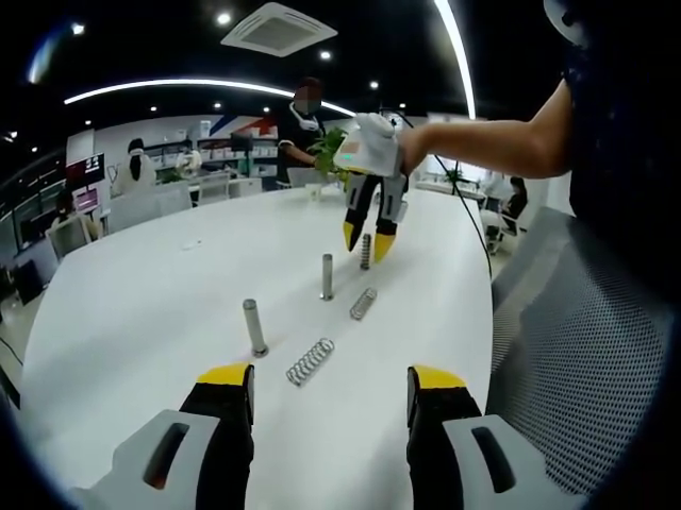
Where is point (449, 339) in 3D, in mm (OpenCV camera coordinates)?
(123, 84, 215)

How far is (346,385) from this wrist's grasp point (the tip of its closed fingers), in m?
0.066

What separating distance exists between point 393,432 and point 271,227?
0.552 meters

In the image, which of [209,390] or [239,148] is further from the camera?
[239,148]

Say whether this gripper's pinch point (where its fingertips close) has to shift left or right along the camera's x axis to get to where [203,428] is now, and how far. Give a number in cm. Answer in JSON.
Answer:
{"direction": "left", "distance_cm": 4.6}

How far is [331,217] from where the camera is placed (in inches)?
27.44

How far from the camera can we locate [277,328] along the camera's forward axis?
0.228 m

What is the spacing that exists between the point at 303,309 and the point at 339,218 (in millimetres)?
471

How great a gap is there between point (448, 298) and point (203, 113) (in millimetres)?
5229

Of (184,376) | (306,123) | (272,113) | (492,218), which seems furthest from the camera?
(272,113)

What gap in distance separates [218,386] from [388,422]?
0.123 m

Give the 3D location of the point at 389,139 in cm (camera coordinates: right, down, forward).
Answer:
(5.9, -13.7, 21.9)

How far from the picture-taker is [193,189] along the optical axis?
240.9 centimetres

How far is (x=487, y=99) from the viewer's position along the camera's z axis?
8.929 feet

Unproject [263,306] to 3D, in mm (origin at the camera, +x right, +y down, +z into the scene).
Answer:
(-90, 53, 263)

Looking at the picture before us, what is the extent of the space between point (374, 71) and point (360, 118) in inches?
171.04

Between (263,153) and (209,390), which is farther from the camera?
(263,153)

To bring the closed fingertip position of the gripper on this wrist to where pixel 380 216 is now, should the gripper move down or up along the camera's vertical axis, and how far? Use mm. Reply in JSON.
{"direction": "up", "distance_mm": 123}

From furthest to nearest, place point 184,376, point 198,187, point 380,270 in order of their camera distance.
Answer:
point 198,187 > point 380,270 > point 184,376

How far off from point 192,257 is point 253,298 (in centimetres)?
22.5

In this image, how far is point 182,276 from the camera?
0.318 m

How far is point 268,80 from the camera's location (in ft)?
9.933

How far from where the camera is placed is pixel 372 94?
374.0cm

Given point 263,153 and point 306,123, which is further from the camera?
point 263,153

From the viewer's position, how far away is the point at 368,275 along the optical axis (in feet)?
1.132

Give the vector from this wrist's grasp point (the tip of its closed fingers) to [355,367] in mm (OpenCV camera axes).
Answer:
(13, 34, 70)

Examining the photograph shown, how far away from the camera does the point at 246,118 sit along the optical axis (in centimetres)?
389.7
